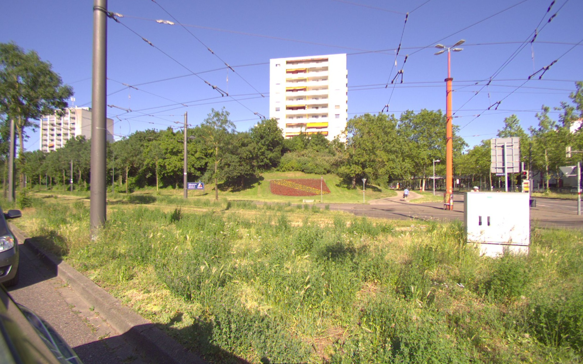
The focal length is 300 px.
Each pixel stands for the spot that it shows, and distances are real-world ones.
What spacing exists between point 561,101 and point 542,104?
8.29 metres

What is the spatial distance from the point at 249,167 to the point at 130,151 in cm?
1653

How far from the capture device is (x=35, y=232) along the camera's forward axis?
7893mm

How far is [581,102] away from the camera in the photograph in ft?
114

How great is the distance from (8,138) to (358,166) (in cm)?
3966

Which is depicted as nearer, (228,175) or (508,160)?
(508,160)

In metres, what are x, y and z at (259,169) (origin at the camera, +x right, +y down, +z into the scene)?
(-4.99, -1.99, 54.98)

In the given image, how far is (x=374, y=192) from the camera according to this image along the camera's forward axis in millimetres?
49507

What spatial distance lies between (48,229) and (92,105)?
139 inches

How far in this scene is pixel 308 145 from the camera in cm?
6353

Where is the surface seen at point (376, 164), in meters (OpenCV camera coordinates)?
(13.47, -2.40, 45.75)

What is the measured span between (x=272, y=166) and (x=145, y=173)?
26499 millimetres

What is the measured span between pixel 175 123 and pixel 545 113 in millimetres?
52386

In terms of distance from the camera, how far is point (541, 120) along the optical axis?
145 ft

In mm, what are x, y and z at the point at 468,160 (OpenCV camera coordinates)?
(45690, -5137, 76382)

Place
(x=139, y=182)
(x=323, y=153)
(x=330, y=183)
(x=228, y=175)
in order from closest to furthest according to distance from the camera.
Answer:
1. (x=228, y=175)
2. (x=330, y=183)
3. (x=323, y=153)
4. (x=139, y=182)

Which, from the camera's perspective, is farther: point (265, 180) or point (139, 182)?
point (139, 182)

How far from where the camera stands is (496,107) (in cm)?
1465

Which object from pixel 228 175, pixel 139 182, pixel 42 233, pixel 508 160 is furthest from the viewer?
pixel 139 182

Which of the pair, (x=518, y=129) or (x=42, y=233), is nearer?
(x=42, y=233)

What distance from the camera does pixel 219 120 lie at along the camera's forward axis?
26.2m

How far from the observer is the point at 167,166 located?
1998 inches

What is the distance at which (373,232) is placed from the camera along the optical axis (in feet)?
28.2
